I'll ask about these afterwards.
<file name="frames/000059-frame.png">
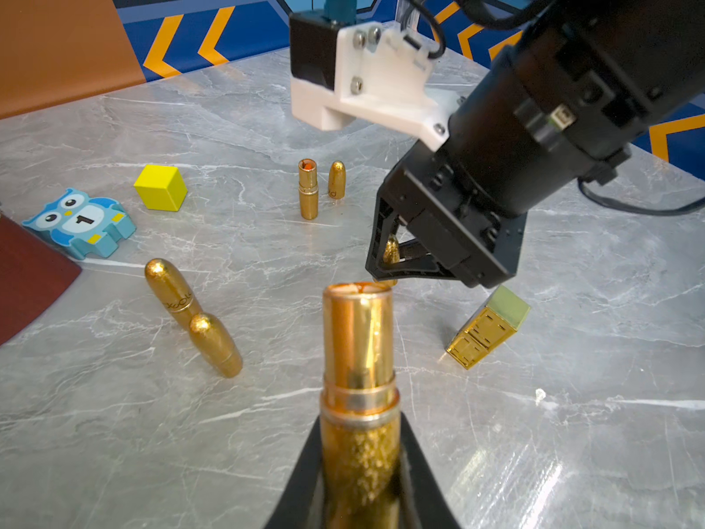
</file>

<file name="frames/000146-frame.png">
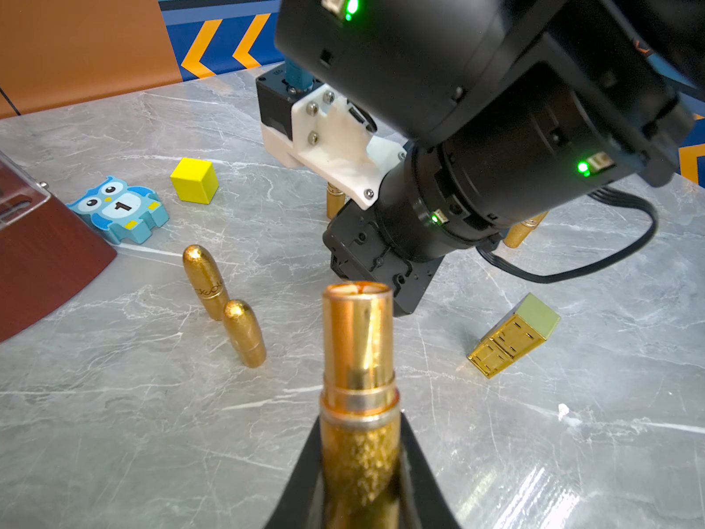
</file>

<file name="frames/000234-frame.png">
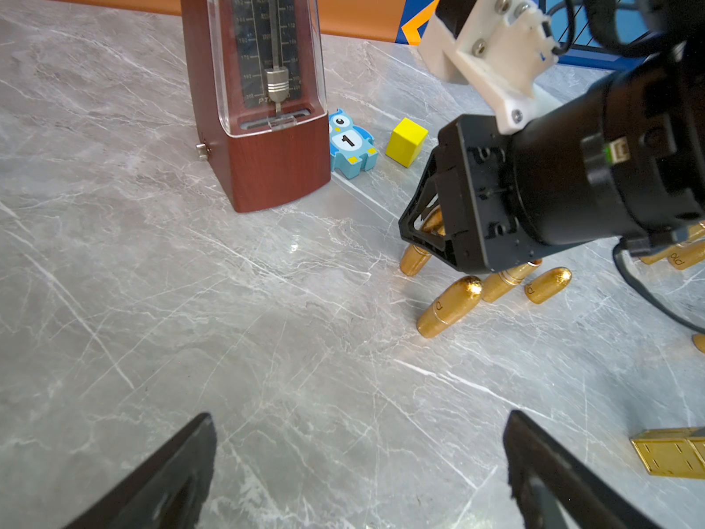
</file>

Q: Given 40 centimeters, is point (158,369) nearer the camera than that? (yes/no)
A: yes
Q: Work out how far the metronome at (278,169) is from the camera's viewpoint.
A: 23.2 centimeters
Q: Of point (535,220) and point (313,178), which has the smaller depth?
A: point (535,220)
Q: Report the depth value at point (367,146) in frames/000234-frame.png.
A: 29.0 centimeters
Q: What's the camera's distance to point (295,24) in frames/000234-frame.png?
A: 18.2 centimeters
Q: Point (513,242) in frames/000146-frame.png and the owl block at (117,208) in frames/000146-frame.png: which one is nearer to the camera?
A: the owl block at (117,208) in frames/000146-frame.png
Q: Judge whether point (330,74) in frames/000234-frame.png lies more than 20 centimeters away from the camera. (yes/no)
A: yes
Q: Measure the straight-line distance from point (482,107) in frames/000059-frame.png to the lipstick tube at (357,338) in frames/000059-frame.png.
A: 10.6 centimeters
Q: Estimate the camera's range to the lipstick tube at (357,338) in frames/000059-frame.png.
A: 6.3 centimeters
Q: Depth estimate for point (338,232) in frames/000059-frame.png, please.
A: 30.6 centimeters
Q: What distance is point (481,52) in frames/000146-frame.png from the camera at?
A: 7.8 centimeters
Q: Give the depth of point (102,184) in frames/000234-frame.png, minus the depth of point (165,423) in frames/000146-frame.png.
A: 3.9 centimeters
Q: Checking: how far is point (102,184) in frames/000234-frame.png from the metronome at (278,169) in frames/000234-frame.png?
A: 14.0 centimeters
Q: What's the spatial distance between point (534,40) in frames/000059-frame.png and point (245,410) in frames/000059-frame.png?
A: 24.5 centimeters
